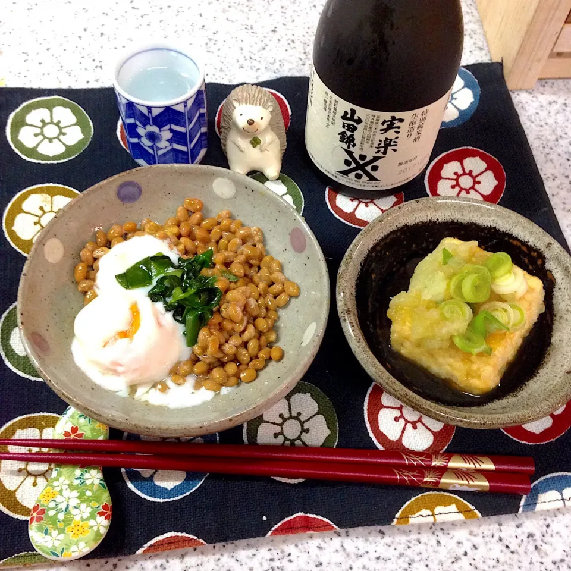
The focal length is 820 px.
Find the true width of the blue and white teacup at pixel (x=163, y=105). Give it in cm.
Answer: 4.2 cm
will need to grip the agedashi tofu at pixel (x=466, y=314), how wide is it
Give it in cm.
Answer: 5.9 cm
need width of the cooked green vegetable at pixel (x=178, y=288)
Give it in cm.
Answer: 3.2 cm
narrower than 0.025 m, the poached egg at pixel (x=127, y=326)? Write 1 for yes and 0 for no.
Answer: 0
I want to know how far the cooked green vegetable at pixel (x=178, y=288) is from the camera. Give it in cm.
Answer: 35.4 cm
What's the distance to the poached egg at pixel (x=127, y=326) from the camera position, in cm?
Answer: 34.5 cm
